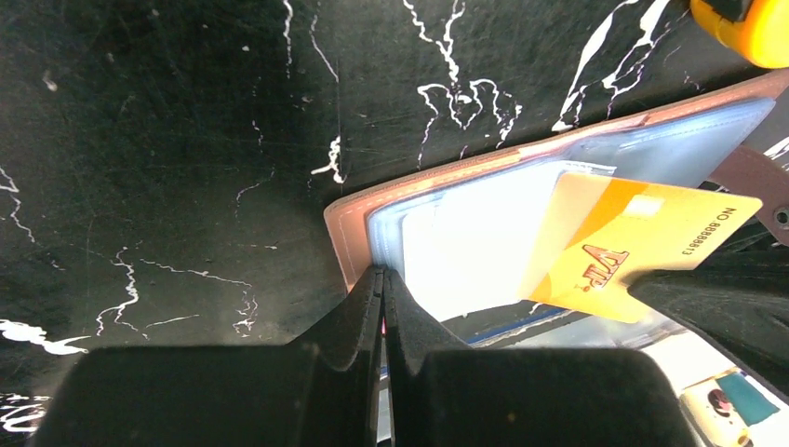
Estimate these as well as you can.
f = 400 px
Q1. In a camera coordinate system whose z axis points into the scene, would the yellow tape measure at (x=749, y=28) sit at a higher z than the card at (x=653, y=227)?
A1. no

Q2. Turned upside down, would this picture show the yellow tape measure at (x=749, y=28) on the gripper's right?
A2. no

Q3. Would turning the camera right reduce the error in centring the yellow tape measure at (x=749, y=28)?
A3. yes

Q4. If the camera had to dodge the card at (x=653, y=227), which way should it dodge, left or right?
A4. left

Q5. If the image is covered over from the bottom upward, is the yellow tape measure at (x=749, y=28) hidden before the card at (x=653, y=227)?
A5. no

